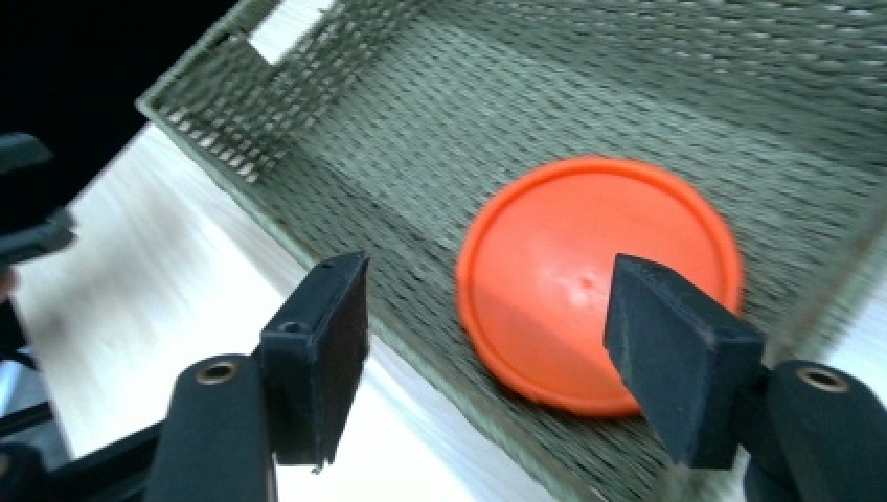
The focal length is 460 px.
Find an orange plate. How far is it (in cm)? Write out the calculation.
Pixel: (593, 208)
Edges: (496, 375), (685, 182)
Apparent size = sqrt((685 - 496)^2 + (375 - 182)^2) = 270 px
True size ≈ 15.0 cm
Depth = focal length * true size / apparent size = 460 * 15.0 / 270 = 25.6 cm
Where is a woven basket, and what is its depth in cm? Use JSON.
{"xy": [360, 141], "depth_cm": 38.4}
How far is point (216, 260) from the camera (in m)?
0.395
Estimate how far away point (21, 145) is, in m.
0.342
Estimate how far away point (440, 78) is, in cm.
38.3
